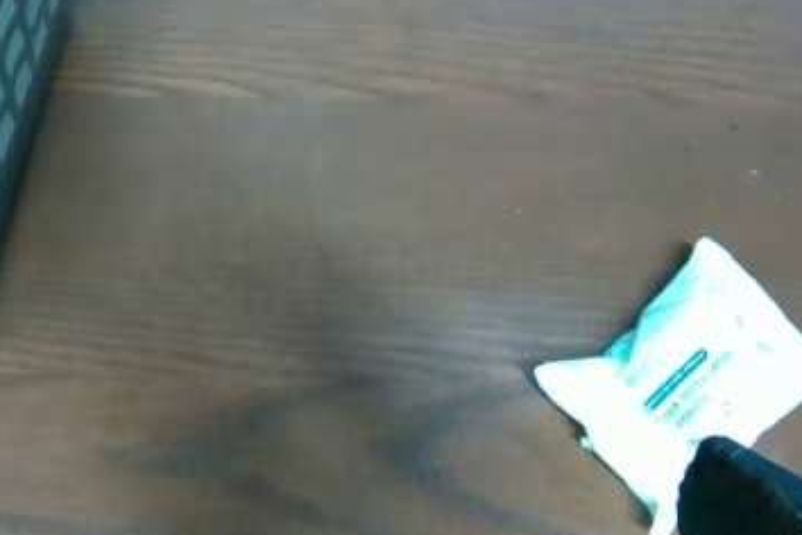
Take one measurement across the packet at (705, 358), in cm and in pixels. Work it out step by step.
Actual size ≈ 11.0 cm
Endpoints: (599, 456), (769, 299)
Apparent size = sqrt((769 - 599)^2 + (456 - 299)^2) = 231 px
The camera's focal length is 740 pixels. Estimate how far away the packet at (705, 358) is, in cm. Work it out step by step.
Depth = focal length * actual size / apparent size = 740 * 11.0 / 231 = 35.2 cm
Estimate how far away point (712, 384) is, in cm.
33.0
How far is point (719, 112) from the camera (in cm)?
45.2
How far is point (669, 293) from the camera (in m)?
0.351
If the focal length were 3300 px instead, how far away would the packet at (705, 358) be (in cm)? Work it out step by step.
Depth = focal length * actual size / apparent size = 3300 * 11.0 / 231 = 157.1 cm
